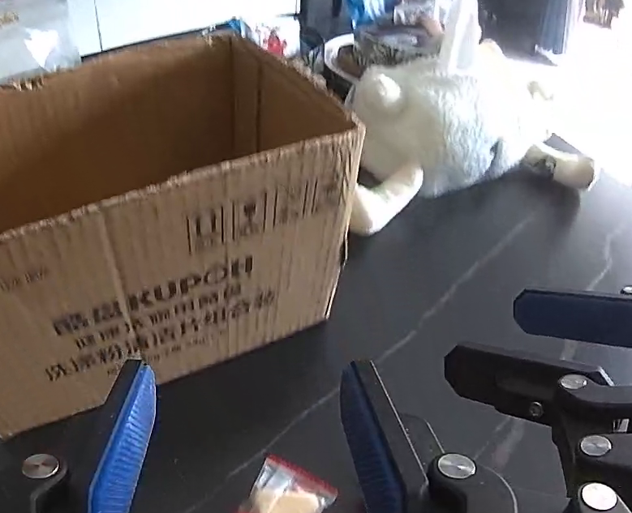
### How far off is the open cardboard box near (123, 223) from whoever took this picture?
18.8 centimetres

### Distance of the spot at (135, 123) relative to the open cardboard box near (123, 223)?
15.6 centimetres

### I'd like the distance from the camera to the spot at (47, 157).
29.3 centimetres

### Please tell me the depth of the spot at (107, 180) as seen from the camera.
33.2 centimetres

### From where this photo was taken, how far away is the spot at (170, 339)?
25.9 centimetres

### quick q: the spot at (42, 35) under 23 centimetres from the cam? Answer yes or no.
no

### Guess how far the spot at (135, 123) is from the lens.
31.5 centimetres

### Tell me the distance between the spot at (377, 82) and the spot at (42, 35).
31.5 centimetres

